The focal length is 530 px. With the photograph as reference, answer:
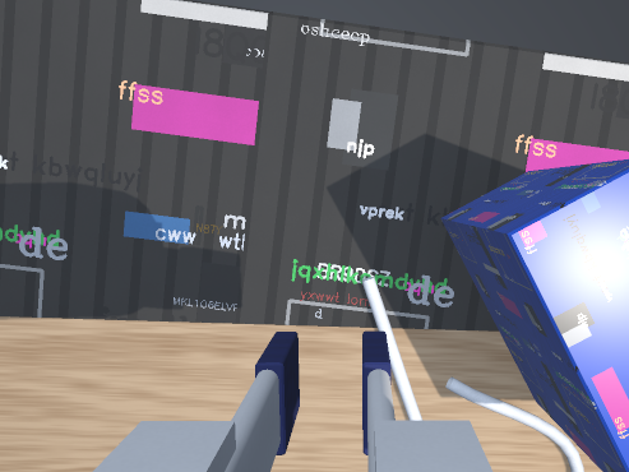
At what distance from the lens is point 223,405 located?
25.6 centimetres

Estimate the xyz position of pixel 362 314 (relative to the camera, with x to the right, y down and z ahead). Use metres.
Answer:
(0.024, 0.037, 0.250)

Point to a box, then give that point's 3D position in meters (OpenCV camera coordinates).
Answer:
[619,329], at (0.088, 0.027, 0.146)

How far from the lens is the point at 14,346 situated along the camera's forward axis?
10.15 inches

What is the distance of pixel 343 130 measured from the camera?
244 mm

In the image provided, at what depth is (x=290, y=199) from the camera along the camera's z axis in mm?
247

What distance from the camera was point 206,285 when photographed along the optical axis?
252mm

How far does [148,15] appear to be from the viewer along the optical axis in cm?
24.4

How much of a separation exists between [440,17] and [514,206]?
3.117 ft

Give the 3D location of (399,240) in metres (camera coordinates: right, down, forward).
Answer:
(0.040, 0.002, 0.246)

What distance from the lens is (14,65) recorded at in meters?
0.25

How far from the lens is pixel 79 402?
0.26 m
